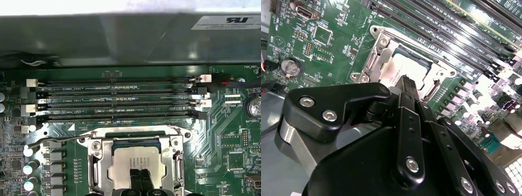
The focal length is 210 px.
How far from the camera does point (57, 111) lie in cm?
18.4

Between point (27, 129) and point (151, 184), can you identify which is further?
point (27, 129)

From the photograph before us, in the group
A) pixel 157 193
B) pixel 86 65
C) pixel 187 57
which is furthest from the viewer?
pixel 86 65

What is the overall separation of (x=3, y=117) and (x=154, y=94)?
13.5cm

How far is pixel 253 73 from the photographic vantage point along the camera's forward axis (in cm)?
19.3

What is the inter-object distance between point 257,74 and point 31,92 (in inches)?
7.87

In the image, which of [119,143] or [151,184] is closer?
[151,184]

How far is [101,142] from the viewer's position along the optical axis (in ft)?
0.597

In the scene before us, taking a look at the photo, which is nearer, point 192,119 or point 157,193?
point 157,193

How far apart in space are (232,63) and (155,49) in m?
0.093

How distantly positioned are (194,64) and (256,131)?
0.087 metres

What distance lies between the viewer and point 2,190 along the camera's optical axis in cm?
18.4

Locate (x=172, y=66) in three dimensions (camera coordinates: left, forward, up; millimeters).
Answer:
(-37, 186, 28)

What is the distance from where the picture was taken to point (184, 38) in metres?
0.105

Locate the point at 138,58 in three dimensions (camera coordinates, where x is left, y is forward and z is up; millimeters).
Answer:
(-6, 157, 29)

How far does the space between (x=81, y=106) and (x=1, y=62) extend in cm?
7.0

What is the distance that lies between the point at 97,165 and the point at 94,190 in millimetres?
22

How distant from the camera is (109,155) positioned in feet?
0.591

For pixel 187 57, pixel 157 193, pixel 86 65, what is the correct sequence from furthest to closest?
1. pixel 86 65
2. pixel 187 57
3. pixel 157 193

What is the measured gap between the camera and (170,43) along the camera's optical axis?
4.53 inches

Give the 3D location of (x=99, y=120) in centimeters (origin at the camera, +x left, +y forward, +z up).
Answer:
(2.7, 18.7, -1.9)

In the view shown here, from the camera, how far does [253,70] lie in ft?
0.635

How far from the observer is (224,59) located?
0.165m
